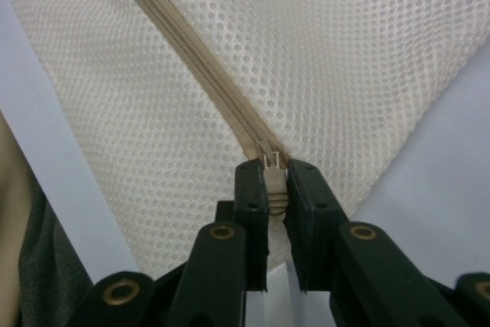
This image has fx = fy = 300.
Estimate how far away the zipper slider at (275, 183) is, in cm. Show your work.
Real span ≈ 2.1 cm
Endpoints: (272, 151), (279, 214)
Span in pixels = √((279 - 272)² + (214 - 151)²) = 63 px
Distance = focal length · real span / span in pixels = 300 · 2.1 / 63 = 10.0 cm
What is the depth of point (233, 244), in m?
0.064
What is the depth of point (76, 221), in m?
0.148
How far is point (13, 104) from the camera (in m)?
0.176
